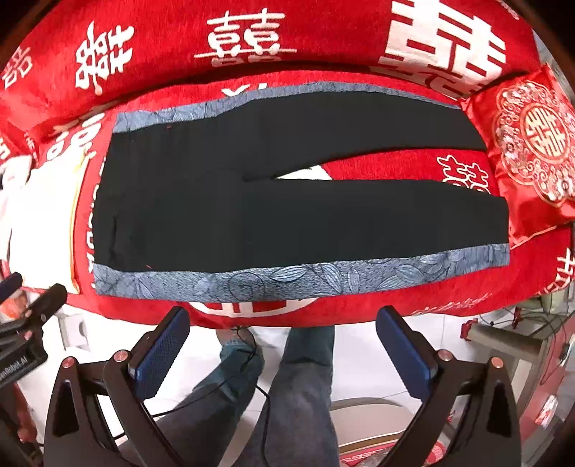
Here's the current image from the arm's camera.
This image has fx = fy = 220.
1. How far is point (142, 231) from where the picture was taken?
I'd say 11.6 inches.
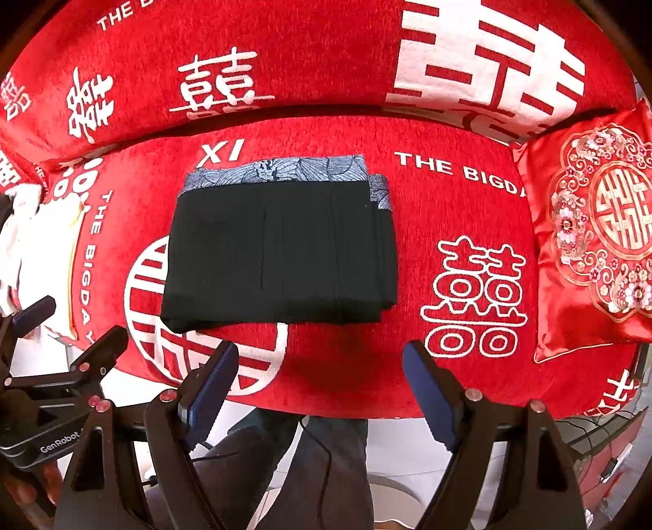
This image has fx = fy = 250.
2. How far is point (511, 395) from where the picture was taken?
I'd say 11.3 inches.
